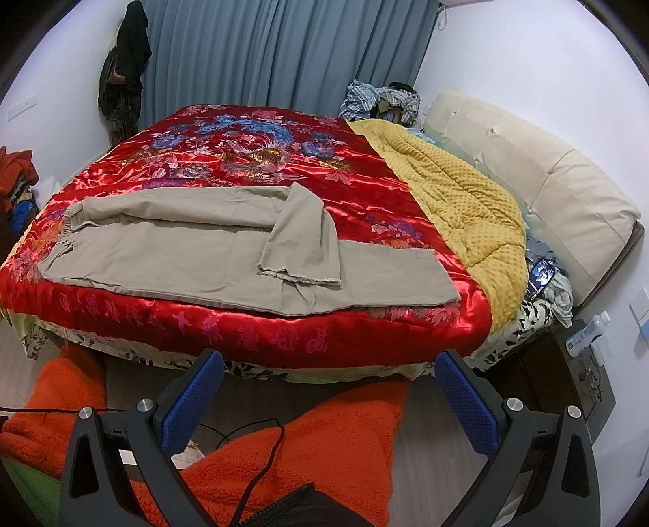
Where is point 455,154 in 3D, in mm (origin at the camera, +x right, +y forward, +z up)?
(755, 1211, 729)

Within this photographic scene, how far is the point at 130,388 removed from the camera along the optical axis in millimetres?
568

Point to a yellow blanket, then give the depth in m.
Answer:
[458, 195], 0.852 m

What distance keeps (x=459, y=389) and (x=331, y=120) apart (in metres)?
1.871

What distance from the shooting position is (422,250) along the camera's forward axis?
0.573m

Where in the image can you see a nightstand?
(575,377)

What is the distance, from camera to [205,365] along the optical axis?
100mm

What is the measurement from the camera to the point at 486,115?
959 mm

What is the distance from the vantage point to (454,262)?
58.7 cm

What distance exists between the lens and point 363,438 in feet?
1.021

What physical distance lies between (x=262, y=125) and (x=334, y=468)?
137.7 cm

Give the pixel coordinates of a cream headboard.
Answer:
(547, 178)

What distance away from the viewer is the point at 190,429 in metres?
0.076

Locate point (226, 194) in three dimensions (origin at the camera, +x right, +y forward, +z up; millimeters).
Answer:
(-244, 552, 203)

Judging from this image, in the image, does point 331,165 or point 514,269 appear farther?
point 331,165

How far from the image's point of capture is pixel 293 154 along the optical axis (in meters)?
0.847

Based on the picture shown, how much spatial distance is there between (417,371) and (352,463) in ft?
1.023

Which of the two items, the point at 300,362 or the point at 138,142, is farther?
the point at 138,142

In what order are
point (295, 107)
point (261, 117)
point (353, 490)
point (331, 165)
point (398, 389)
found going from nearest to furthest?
point (353, 490) < point (398, 389) < point (331, 165) < point (261, 117) < point (295, 107)

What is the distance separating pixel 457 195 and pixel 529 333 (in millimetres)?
581
